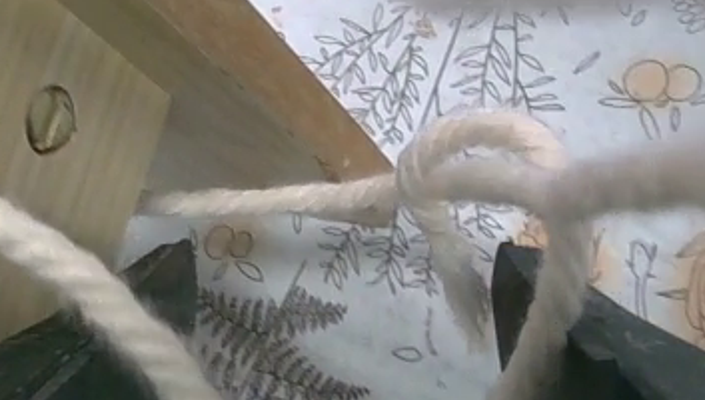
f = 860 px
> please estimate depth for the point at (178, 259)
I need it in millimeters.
About 150 millimeters.
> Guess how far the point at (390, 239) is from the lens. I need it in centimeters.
About 20.2 centimeters.
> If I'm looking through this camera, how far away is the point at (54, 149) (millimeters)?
About 119 millimeters.
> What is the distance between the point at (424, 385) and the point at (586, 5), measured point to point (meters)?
About 0.096 meters.
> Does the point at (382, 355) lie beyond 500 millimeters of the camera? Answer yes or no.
No.
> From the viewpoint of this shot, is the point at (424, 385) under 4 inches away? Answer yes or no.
No.
